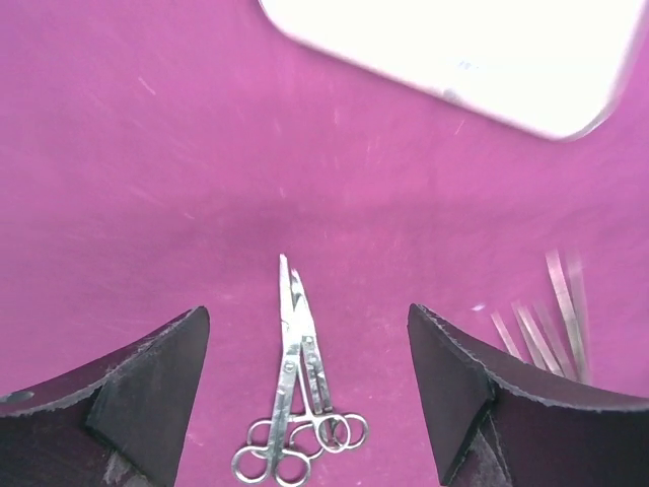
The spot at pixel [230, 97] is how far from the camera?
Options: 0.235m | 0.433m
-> 0.235m
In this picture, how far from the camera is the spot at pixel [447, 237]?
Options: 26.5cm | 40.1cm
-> 26.5cm
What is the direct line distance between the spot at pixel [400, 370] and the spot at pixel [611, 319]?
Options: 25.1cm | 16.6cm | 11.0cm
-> 16.6cm
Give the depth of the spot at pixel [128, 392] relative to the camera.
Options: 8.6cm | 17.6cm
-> 8.6cm
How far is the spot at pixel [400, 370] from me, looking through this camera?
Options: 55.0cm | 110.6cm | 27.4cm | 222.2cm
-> 27.4cm
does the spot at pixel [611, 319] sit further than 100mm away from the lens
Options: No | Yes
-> Yes
